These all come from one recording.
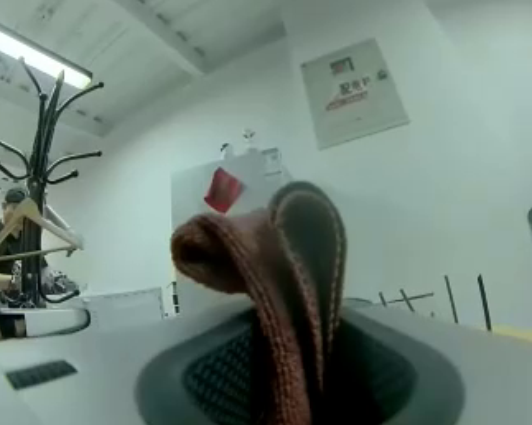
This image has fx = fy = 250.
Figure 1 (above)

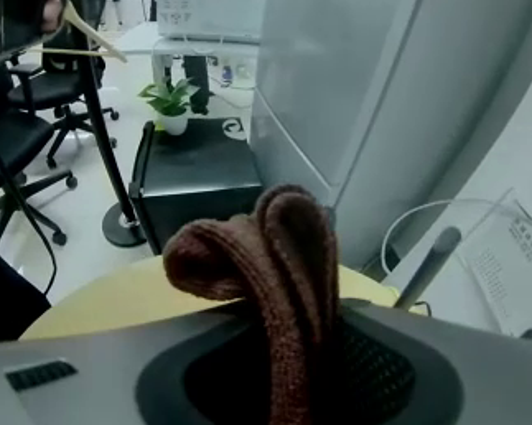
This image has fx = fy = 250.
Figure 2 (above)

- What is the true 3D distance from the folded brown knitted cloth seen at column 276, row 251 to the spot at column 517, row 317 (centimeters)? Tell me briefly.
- Around 57 centimetres.
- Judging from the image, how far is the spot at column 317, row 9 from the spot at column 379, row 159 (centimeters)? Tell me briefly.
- That's roughly 34 centimetres.
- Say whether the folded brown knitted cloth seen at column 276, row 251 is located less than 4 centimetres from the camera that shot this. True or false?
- false
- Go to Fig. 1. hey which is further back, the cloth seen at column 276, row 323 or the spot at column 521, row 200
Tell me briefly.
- the spot at column 521, row 200
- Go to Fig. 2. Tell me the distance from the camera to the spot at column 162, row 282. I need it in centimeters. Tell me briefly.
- That's 30 centimetres.
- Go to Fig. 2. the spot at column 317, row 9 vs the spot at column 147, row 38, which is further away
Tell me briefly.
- The spot at column 147, row 38.
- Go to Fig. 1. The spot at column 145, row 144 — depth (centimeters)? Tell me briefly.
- I'd estimate 226 centimetres.
